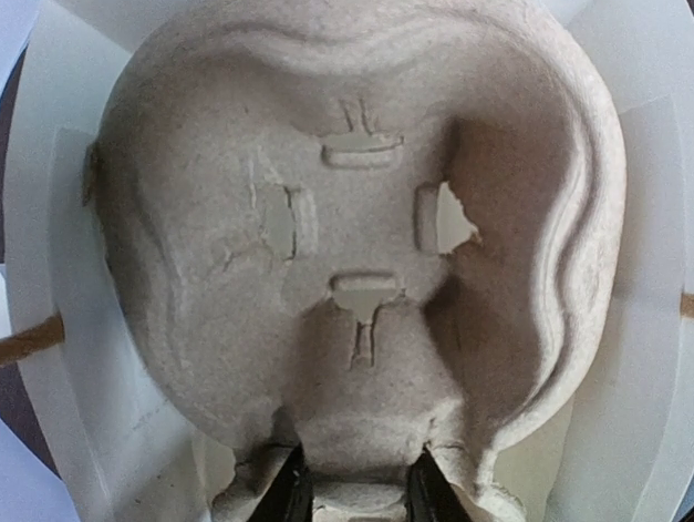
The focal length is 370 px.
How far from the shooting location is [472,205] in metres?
0.088

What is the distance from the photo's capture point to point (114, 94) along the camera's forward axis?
0.197ft

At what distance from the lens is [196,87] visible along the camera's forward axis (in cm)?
6.5

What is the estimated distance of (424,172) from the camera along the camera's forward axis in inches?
3.89

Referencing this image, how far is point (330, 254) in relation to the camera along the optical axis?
10.9 cm

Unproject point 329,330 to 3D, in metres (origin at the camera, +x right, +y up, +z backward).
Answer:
(-0.005, -0.020, -0.104)

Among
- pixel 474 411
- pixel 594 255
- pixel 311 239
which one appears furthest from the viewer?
pixel 311 239

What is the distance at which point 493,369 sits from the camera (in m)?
0.084

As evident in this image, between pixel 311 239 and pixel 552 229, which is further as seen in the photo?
pixel 311 239

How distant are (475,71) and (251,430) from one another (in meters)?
0.096

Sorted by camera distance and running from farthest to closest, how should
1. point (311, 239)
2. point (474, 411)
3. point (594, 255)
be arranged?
1. point (311, 239)
2. point (474, 411)
3. point (594, 255)

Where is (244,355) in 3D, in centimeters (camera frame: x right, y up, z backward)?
(-2.7, -2.4, -9.3)

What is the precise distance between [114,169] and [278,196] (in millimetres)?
46

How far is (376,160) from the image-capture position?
0.098m

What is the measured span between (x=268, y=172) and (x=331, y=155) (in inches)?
0.69

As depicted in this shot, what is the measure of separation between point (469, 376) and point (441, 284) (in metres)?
0.030

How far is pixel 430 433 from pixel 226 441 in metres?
0.051

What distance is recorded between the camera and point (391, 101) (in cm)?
7.1

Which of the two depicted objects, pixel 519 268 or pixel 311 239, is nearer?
pixel 519 268

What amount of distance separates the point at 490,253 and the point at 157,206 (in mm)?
76

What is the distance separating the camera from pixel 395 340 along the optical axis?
9.8 cm

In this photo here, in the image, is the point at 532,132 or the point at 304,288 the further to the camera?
the point at 304,288

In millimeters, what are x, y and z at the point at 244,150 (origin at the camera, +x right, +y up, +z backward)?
(-24, 26, -83)
